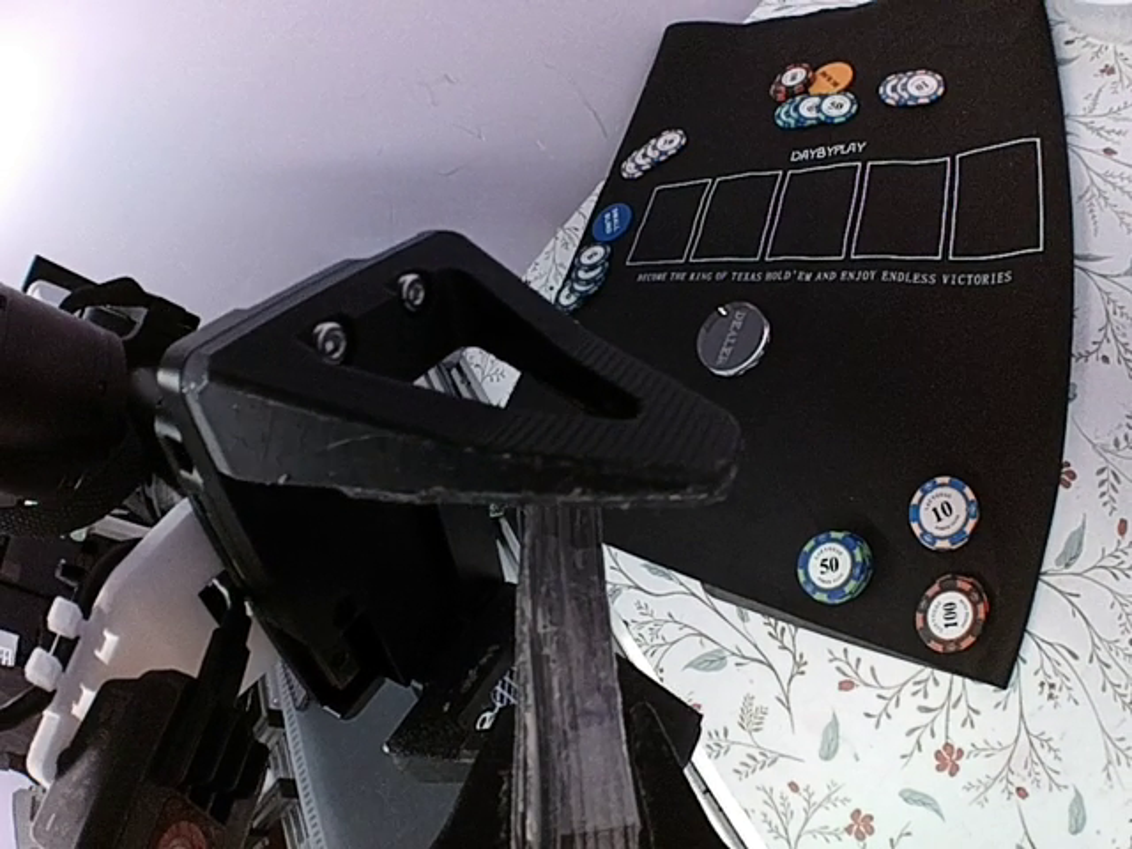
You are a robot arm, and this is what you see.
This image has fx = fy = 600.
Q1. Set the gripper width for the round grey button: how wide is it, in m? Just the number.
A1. 0.062

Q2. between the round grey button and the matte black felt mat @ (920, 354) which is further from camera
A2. round grey button

